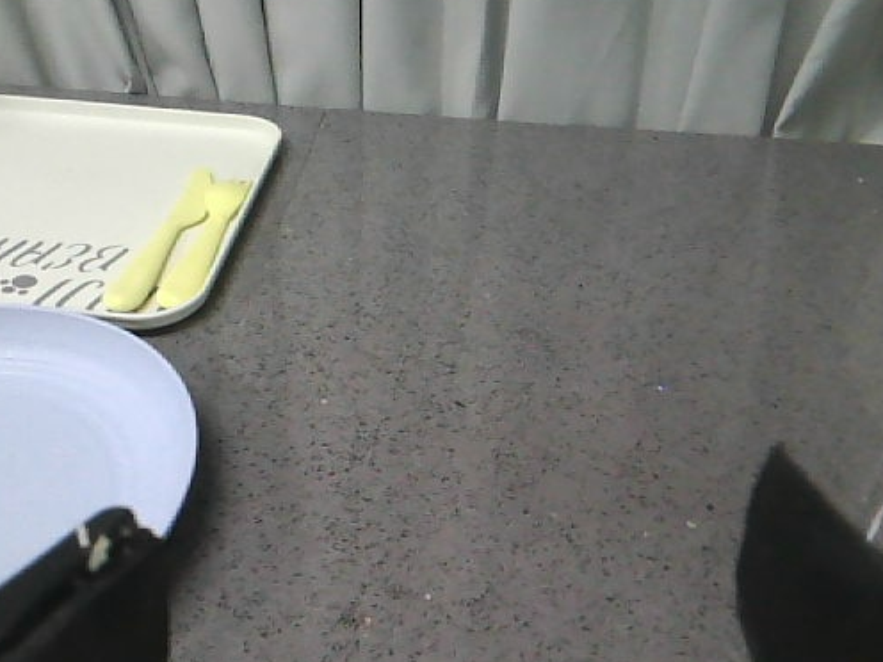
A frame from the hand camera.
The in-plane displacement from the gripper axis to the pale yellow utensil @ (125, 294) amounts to 17cm to the left and 9cm down.
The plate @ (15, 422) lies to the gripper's left.
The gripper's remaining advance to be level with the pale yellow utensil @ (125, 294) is 36cm.
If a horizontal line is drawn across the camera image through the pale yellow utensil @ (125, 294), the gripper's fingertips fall below it.
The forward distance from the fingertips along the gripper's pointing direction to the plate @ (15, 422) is 27cm.
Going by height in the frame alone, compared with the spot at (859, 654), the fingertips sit higher.
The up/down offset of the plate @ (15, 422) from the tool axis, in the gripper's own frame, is 12cm down.
